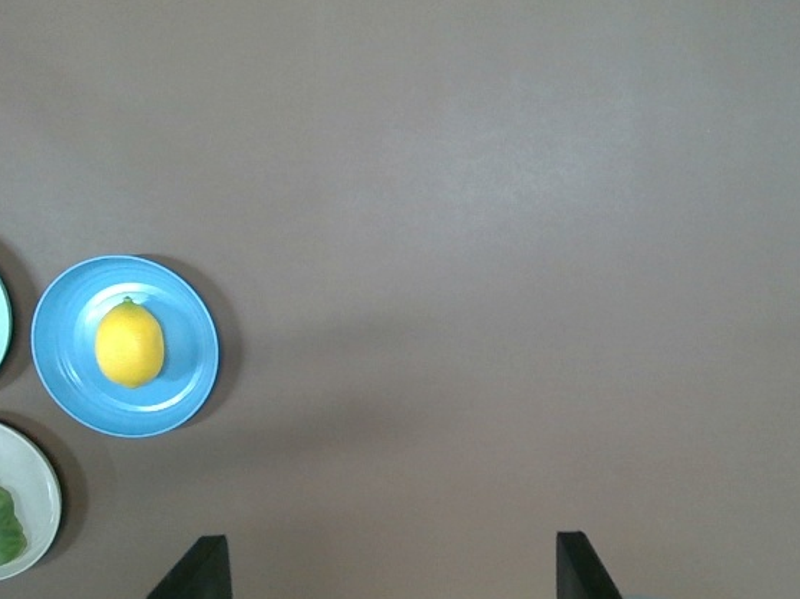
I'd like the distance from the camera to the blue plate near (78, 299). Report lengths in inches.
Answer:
23.6 inches
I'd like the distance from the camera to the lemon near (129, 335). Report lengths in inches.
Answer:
21.9 inches
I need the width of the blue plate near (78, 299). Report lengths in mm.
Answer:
200 millimetres
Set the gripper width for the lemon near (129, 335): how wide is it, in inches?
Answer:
2.9 inches
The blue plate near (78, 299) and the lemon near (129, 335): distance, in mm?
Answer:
98 millimetres
